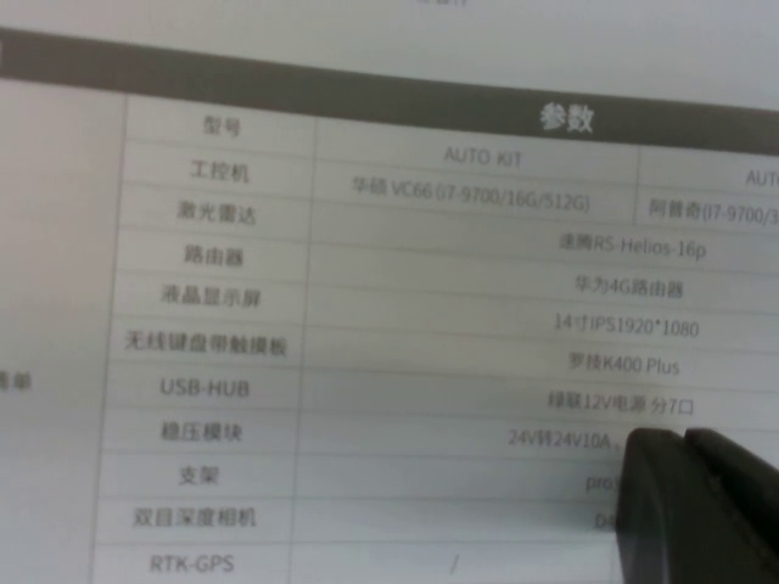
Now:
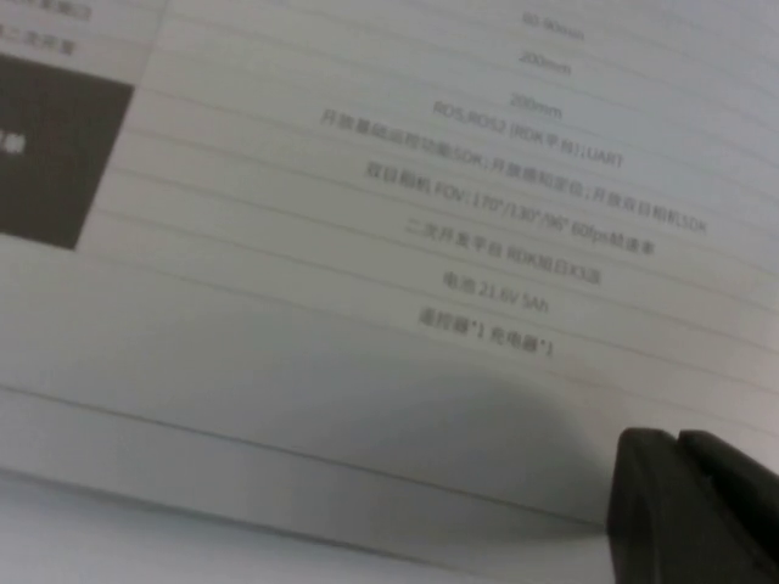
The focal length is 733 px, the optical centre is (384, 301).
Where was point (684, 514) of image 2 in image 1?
on the gripper
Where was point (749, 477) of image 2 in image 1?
on the gripper
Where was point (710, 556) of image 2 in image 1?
on the gripper
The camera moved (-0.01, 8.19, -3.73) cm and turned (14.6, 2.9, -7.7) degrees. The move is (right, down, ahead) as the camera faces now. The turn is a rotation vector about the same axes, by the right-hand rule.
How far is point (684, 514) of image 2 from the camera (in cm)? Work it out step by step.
Same point in image 1: it moves with the camera, so can't triangulate
Depth by eye ~ 8.6 cm
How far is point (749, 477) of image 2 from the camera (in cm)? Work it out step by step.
Same point in image 1: it moves with the camera, so can't triangulate
Depth by eye ~ 9.4 cm
